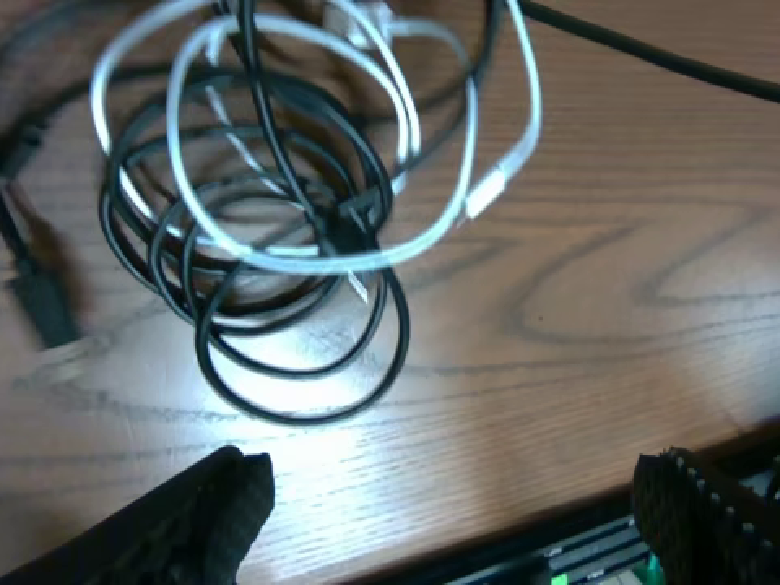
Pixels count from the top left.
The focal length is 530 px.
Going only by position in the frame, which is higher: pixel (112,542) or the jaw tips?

The jaw tips

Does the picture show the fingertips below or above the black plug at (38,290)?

Below

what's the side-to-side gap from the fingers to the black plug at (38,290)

Left 15.7cm

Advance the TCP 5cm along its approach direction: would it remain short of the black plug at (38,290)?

Yes

